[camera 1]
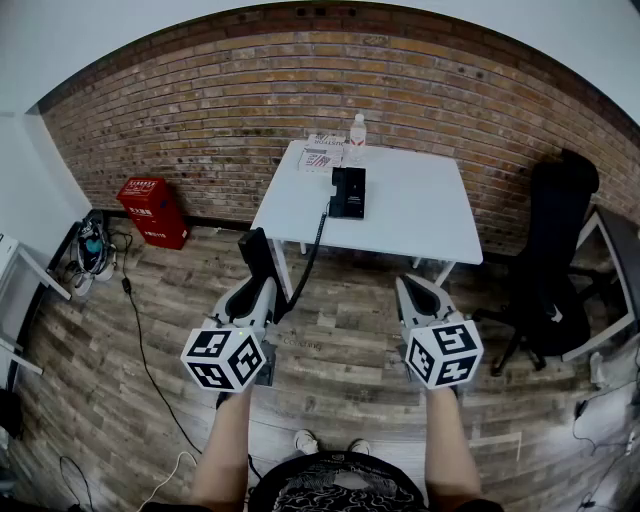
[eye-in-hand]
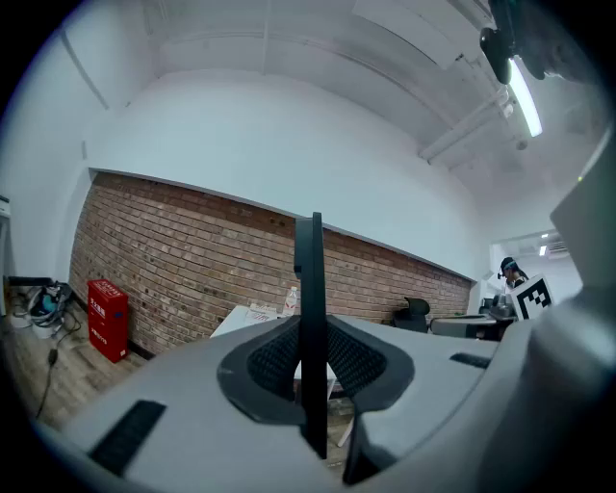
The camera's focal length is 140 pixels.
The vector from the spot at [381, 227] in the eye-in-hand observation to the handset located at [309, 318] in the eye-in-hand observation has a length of 1.162 m.
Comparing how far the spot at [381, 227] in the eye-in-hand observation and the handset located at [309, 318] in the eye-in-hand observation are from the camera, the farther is the spot at [381, 227] in the eye-in-hand observation.
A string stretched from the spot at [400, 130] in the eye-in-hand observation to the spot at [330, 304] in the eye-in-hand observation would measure 2.327 m.
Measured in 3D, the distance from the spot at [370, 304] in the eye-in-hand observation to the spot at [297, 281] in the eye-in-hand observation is 0.655 m.
